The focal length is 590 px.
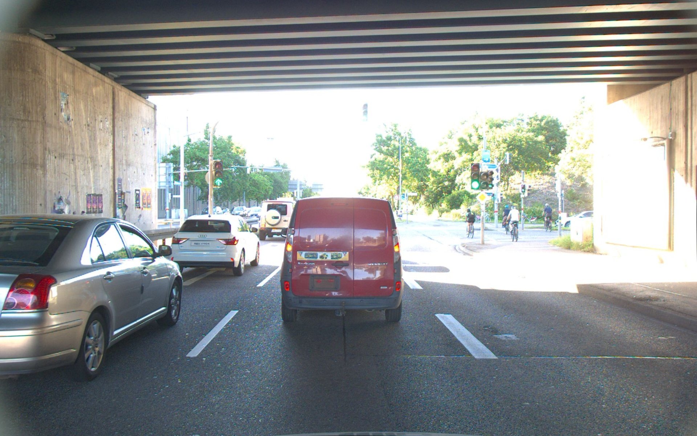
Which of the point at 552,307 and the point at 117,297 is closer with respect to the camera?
the point at 117,297

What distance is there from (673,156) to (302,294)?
1184cm

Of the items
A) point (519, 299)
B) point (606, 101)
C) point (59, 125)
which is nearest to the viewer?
point (519, 299)

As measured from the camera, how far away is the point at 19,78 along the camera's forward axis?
38.9ft

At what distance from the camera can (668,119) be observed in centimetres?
1540

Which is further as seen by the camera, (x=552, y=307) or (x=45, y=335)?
(x=552, y=307)

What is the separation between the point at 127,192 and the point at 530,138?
5932 centimetres

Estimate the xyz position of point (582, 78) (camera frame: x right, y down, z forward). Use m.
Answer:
(7.02, -3.98, 18.03)

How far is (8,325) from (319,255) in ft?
13.3

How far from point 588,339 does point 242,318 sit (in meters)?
4.78

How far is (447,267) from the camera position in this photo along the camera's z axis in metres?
16.6

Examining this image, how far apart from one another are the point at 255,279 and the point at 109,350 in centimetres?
765

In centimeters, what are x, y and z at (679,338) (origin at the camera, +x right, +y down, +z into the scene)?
(414, 151, 746)

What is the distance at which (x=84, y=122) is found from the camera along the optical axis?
14.3 meters

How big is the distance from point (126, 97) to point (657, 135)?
1500cm

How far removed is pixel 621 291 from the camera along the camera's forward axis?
1080cm

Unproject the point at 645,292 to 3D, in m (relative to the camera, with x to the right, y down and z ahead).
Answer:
(5.24, 1.33, 10.54)

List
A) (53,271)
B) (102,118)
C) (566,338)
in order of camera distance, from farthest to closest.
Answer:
(102,118)
(566,338)
(53,271)

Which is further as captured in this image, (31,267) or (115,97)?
(115,97)

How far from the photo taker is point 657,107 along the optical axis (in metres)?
15.9

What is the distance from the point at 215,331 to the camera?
7.63m

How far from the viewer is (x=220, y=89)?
63.5ft

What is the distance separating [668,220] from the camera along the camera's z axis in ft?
49.7
